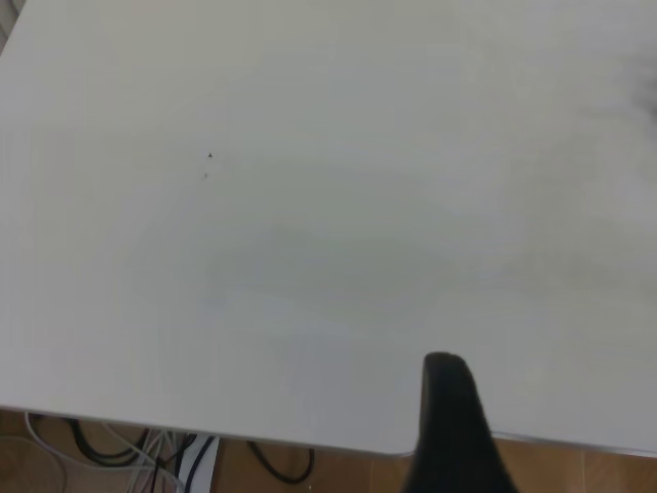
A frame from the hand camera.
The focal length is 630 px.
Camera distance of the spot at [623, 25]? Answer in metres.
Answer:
0.636 metres
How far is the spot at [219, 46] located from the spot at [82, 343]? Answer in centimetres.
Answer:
30.8 centimetres
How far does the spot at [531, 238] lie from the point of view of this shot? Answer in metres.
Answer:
0.534 metres
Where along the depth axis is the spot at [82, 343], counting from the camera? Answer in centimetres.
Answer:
48.7 centimetres
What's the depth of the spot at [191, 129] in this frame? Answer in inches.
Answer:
22.5 inches
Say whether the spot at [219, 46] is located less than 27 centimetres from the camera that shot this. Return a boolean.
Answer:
False
